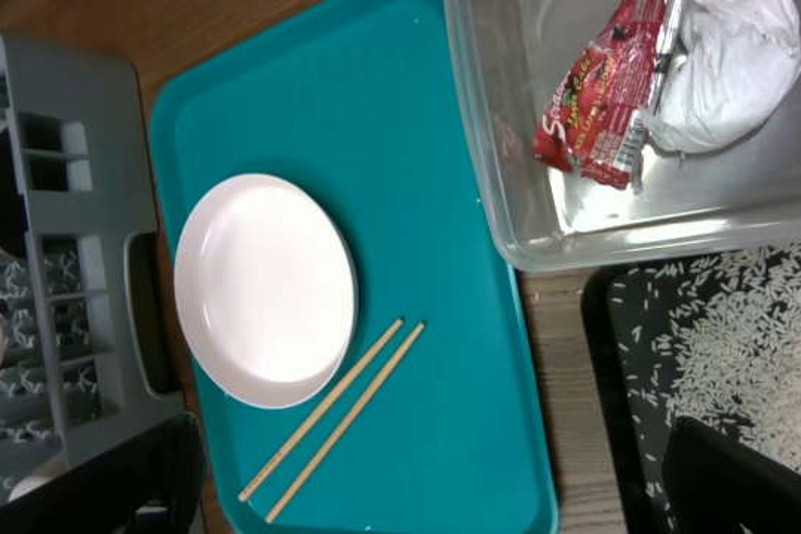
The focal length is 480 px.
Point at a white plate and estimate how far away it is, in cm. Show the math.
Position in the image: (266, 287)
Edge pixels: (265, 175), (265, 407)
Apparent size = 407 - 175 = 232 px
Actual size ≈ 19.0 cm
Depth = focal length × actual size / apparent size = 480 × 19.0 / 232 = 39.3 cm
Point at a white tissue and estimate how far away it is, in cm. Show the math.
Position in the image: (727, 88)
Edge pixels: (686, 59), (782, 96)
Apparent size = √((782 - 686)² + (96 - 59)²) = 103 px
Actual size ≈ 4.6 cm
Depth = focal length × actual size / apparent size = 480 × 4.6 / 103 = 21.4 cm
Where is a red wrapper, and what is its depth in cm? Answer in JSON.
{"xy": [589, 135], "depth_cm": 27.1}
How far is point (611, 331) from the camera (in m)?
0.293
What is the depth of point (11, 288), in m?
0.504
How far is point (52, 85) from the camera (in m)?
0.376
